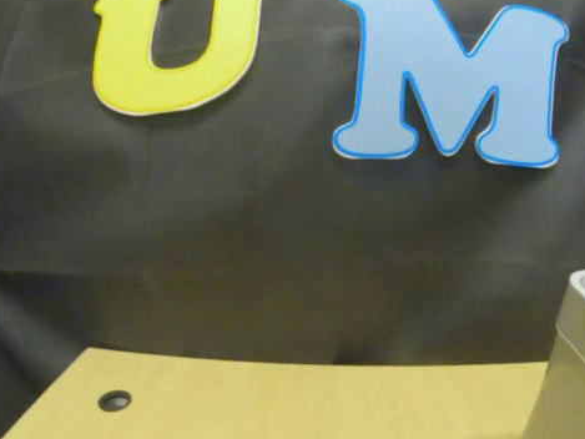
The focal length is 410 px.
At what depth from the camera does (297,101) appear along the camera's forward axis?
2.315 feet

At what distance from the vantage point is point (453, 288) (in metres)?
0.73

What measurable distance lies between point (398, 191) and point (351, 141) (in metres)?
0.14

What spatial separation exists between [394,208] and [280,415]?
48.6 cm

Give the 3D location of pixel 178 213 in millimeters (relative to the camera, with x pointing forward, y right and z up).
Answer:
(758, -220, 18)

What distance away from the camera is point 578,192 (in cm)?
67.0

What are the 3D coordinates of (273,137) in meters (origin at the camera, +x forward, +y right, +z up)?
(0.720, -0.036, 0.170)

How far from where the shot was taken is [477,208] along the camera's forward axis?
0.70 m

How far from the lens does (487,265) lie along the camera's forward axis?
2.352ft

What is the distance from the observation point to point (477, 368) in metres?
0.77

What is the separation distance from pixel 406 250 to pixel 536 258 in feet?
0.93

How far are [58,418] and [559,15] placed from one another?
4.573 ft

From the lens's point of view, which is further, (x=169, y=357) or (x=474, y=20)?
(x=169, y=357)

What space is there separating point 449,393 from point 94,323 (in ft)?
2.64

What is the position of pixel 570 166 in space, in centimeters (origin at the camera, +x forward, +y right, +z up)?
(66.4, 54.8, 14.9)

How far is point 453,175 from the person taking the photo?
69.8 centimetres

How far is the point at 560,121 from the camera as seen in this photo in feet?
2.12

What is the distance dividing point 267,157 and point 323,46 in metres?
0.26

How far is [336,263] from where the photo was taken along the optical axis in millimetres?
747
